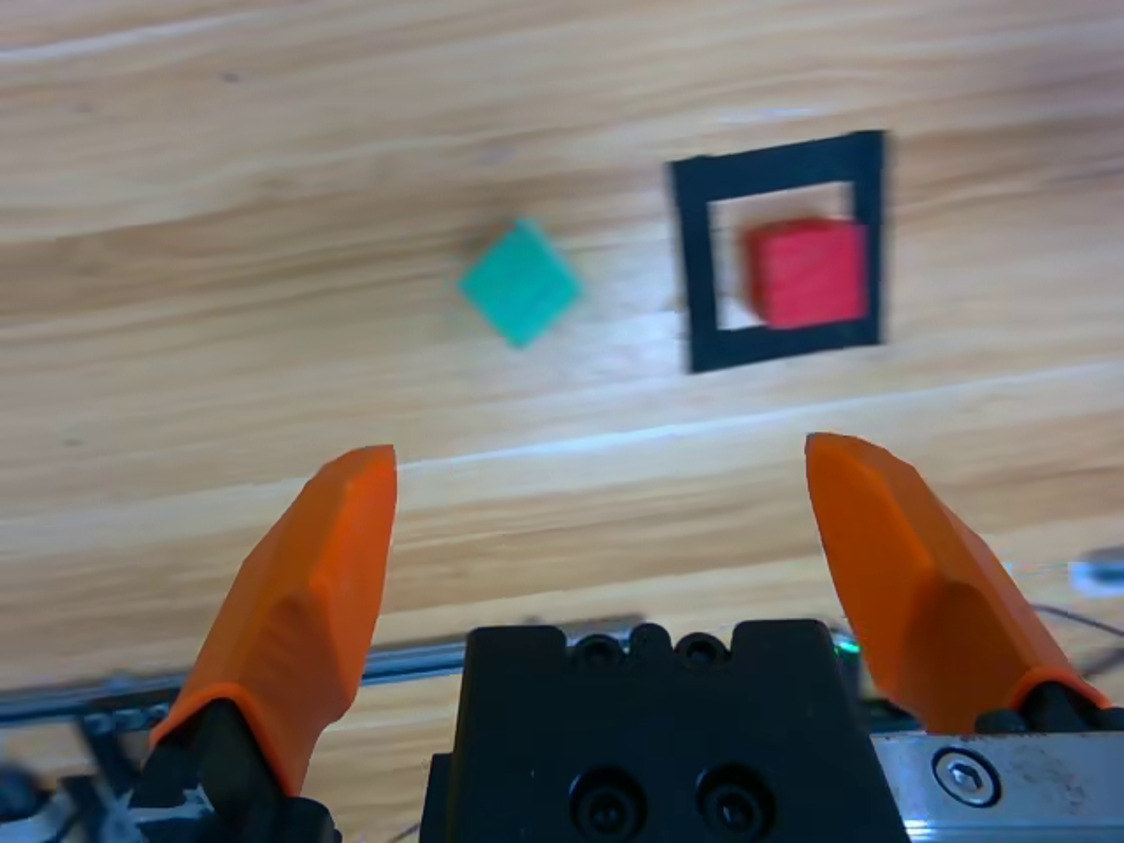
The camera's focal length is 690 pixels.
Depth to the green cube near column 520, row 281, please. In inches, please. 11.7
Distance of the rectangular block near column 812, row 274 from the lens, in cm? 29.6
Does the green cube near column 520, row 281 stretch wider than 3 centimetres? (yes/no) Yes
